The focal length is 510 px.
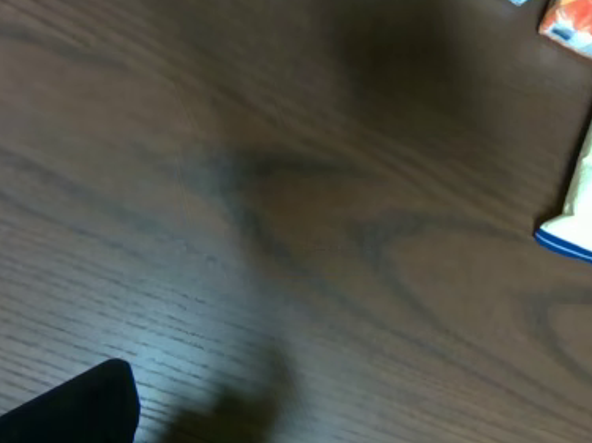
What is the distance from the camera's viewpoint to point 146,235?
0.932ft

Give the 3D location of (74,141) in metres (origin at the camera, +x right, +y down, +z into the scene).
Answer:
(-0.112, -0.042, 0.284)

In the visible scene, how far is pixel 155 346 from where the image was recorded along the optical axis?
282 millimetres

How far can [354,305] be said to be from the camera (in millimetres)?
289

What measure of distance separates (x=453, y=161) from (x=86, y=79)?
0.675ft

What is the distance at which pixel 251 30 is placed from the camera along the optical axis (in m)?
0.291

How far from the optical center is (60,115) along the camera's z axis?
0.284 metres

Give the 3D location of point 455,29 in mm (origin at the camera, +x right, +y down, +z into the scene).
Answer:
(97, -118, 299)

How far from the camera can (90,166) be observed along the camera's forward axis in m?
0.284

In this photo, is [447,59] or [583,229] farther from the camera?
[447,59]

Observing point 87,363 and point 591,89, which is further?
point 591,89

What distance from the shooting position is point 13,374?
278mm

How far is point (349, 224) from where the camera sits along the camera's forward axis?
29.1 centimetres

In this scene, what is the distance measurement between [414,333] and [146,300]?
0.482 ft

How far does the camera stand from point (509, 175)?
297 millimetres

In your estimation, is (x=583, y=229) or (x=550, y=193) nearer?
(x=583, y=229)

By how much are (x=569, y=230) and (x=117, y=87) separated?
26.2cm

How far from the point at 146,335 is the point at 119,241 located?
50mm

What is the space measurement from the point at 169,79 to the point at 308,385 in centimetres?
18.3

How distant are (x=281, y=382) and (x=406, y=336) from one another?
0.074 m

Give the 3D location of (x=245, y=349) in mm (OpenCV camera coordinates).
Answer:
(-26, 69, 285)
